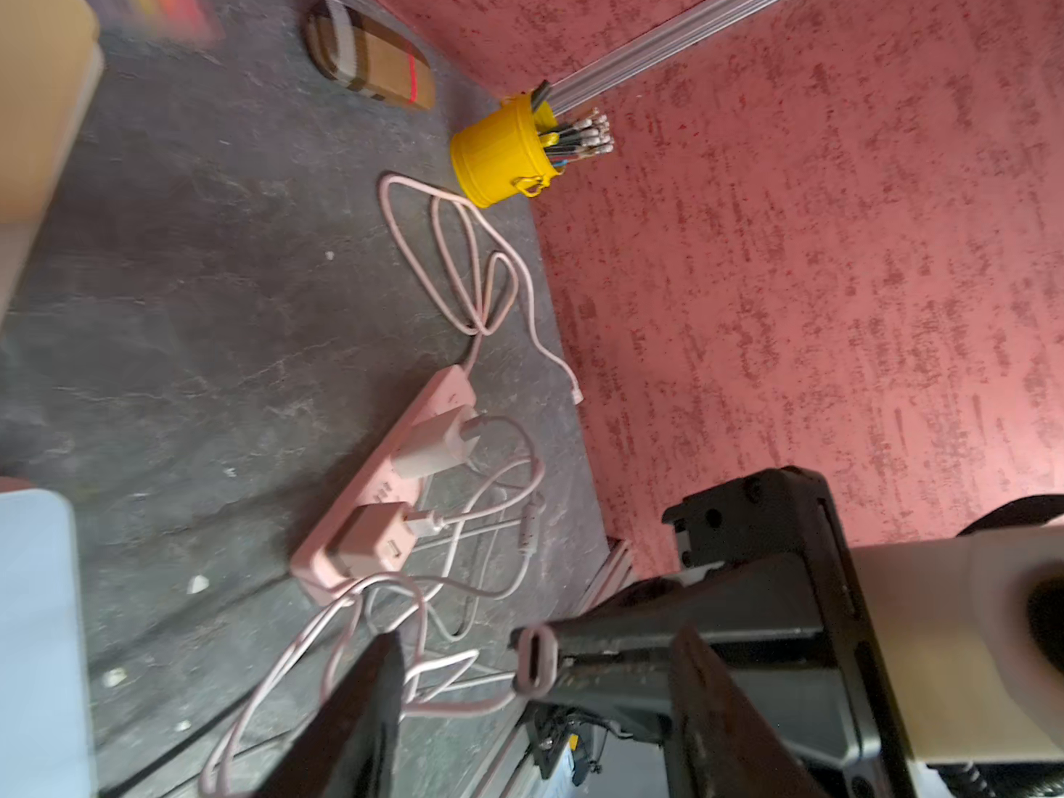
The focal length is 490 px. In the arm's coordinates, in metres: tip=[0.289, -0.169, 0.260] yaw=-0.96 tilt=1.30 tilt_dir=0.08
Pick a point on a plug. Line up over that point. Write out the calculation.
Plug: pixel (533, 658)
Going straight down, the gripper lands at: (44, 661)
Gap right in the image ≈ 0.022 m
Gap up in the image ≈ -0.001 m
Image right, in the arm's axes = (cos(yaw), sin(yaw)) = (cos(-0.96), sin(-0.96)) = (0.574, -0.819)
Image up, in the arm's axes = (-sin(yaw), cos(yaw)) = (0.819, 0.574)
Move = gap right × image right + gap up × image up = 0.022 × (0.574, -0.819) + (-0.001) × (0.819, 0.574) = (0.012, -0.019) m
New position = tip + move = (0.289, -0.169) + (0.012, -0.019) = (0.301, -0.188) m
Length of the move = √(0.012² + (-0.019)²) = 0.022 m
Already lined up (within 0.02 m)? 0.022 ≥ 0.02, so no
